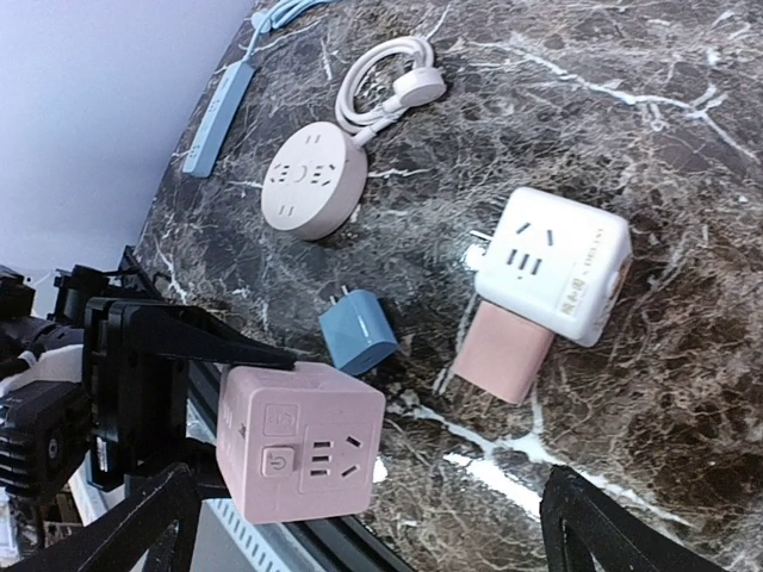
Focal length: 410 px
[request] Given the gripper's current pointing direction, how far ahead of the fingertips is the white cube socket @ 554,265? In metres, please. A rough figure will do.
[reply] 0.09m or so.
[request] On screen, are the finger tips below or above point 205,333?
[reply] In the photo, the finger tips are below point 205,333.
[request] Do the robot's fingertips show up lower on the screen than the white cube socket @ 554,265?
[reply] Yes.
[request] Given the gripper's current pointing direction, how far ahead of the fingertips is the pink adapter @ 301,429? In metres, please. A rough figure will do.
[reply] 0.05m or so.
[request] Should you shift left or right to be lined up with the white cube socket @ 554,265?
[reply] The white cube socket @ 554,265? right.
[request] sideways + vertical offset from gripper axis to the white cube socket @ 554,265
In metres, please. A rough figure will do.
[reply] You'd move 0.08m to the right and 0.03m up.
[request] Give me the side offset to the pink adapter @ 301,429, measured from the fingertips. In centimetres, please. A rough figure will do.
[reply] Best guess: 3cm to the left.
